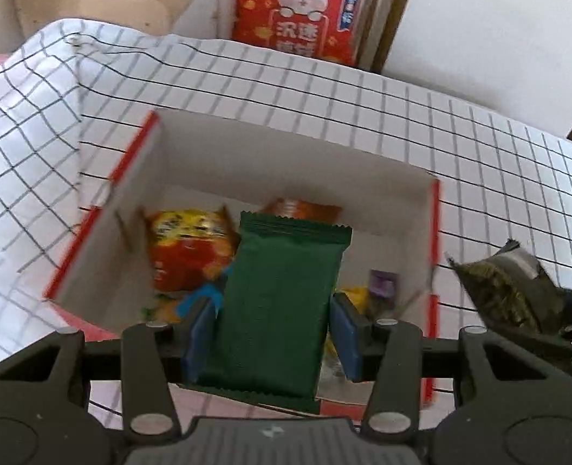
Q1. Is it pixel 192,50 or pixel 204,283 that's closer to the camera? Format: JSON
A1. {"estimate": "pixel 204,283"}

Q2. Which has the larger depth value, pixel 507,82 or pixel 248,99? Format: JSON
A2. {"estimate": "pixel 507,82"}

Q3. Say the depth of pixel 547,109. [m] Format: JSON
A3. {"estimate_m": 1.193}

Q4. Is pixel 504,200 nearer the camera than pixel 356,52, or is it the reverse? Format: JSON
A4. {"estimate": "pixel 504,200"}

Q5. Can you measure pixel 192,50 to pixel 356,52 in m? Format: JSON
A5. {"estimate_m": 0.684}

